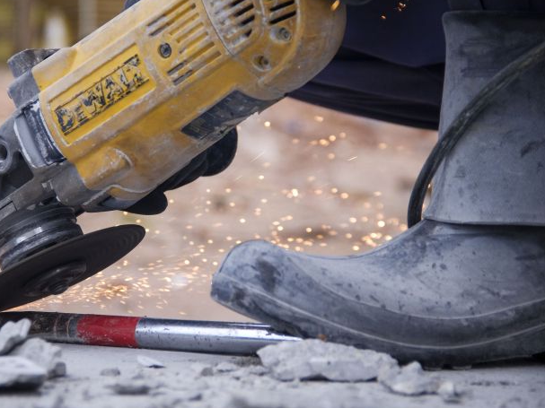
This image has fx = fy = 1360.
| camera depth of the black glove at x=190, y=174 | 1248 mm |
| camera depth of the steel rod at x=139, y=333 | 1148 mm |
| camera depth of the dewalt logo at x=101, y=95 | 1123 mm |
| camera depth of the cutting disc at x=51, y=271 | 1174 mm |
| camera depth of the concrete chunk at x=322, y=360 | 1001 mm |
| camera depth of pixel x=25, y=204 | 1168 mm |
